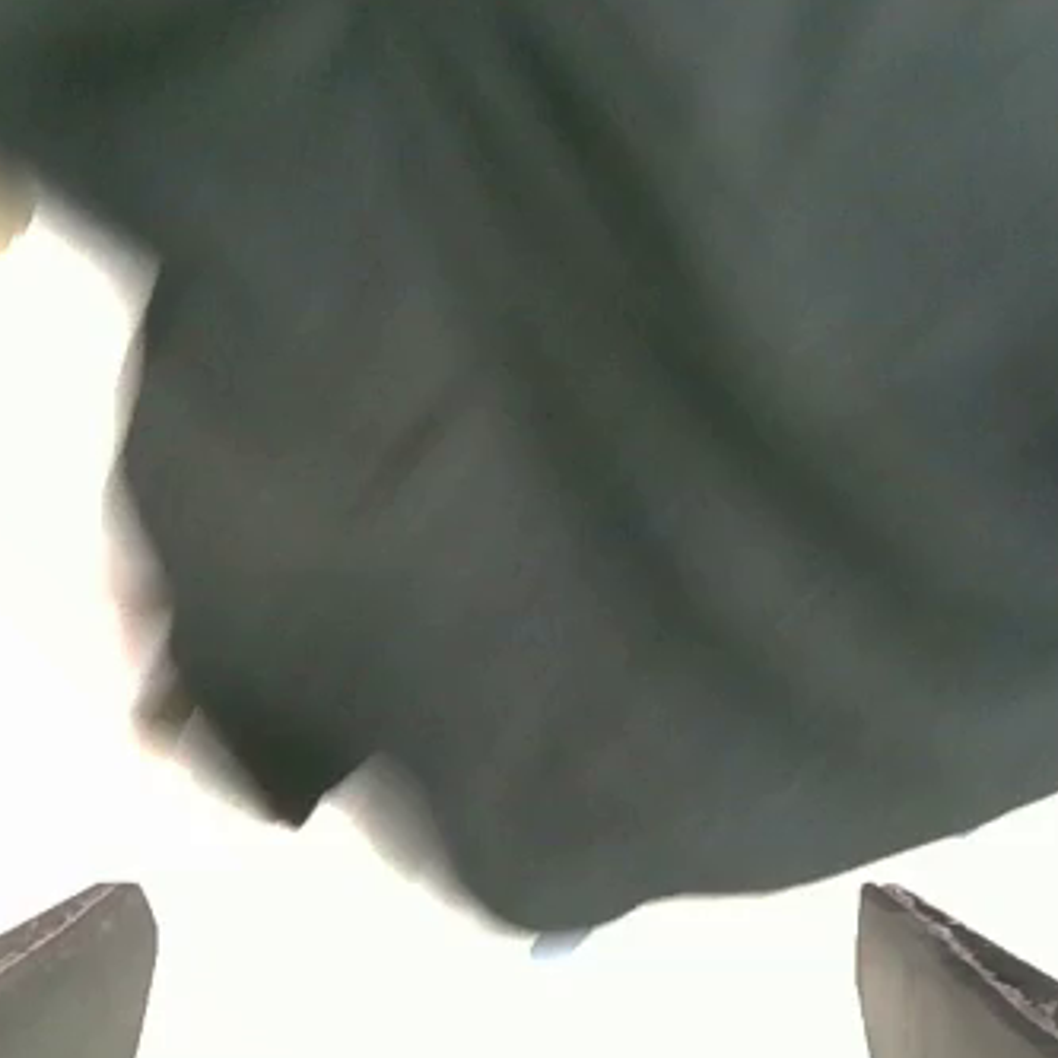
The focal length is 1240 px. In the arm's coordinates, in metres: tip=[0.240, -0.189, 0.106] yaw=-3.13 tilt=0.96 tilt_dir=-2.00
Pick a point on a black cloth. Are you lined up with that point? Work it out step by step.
Black cloth: at (662, 319)
Going straight down, the gripper lands at: (234, 828)
Gap right in the picture ≈ 0.101 m
Gap up in the picture ≈ 0.113 m
Picture right, in the arm's axes = (cos(yaw), sin(yaw)) = (cos(-3.13), sin(-3.13)) = (-1.000, -0.012)
Picture up, in the arm's axes = (-sin(yaw), cos(yaw)) = (0.012, -1.000)
Move = gap right × picture right + gap up × picture up = 0.101 × (-1.000, -0.012) + 0.113 × (0.012, -1.000) = (-0.100, -0.114) m
Target = tip + move = (0.240, -0.189) + (-0.100, -0.114) = (0.140, -0.303) m
Distance to move = √((-0.100)² + (-0.114)²) = 0.152 m
Lined up (within 0.02 m)? 0.152 ≥ 0.02, so no
